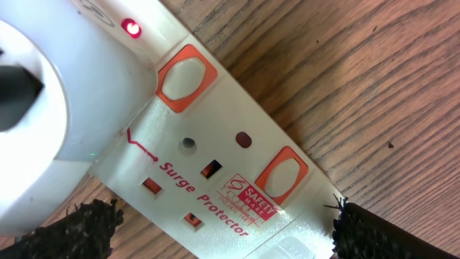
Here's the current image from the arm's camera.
Query: To line the orange switch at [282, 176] up vertically with the red light in the picture, must the orange switch slide to the left?
Result: yes
Query: Sweeping sideways from the photo's centre, which direction gets you to the edge without ever passing the red light, left or right?
Result: right
